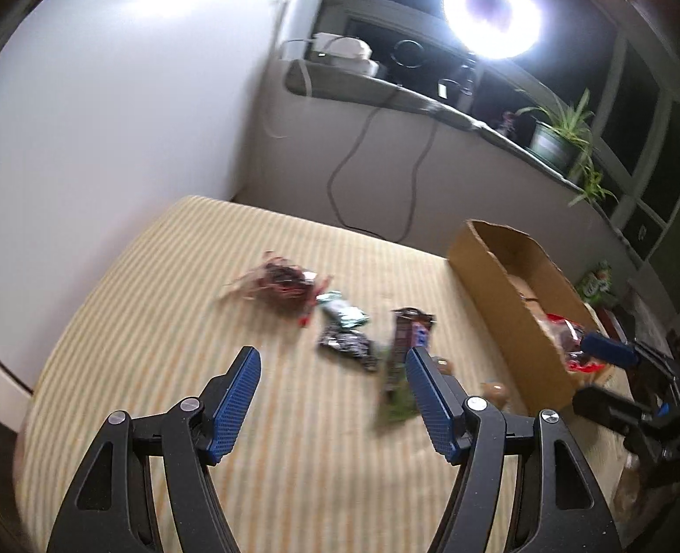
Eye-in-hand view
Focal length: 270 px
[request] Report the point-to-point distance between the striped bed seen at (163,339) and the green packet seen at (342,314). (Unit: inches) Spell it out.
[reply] six inches
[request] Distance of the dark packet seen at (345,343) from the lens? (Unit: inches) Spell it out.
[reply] eight inches
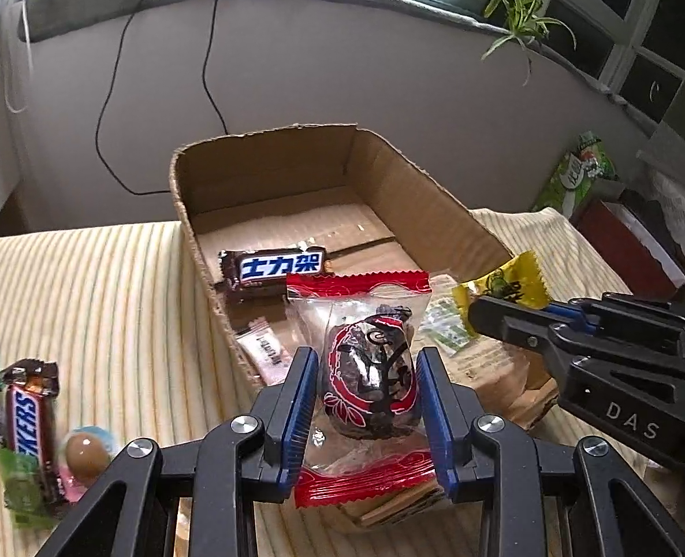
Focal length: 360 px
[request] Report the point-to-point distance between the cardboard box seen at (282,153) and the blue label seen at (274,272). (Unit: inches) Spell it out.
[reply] five inches
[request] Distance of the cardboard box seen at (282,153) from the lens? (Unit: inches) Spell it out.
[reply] eleven inches
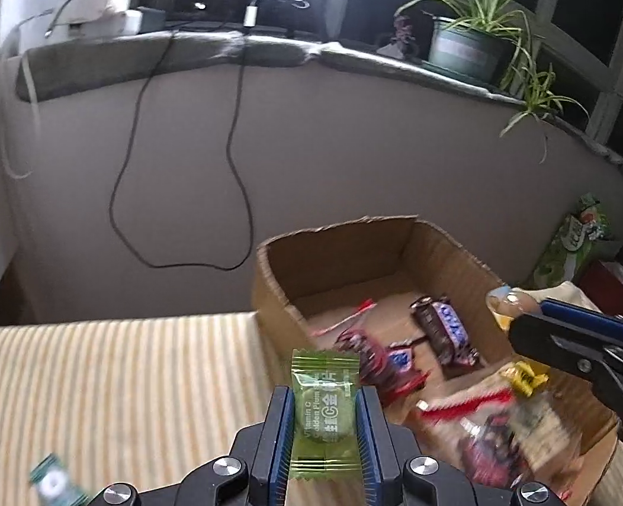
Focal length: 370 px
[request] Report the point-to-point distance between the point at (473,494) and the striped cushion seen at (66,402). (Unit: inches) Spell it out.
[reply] nine inches
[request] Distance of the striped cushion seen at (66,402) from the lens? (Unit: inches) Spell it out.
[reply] seven inches
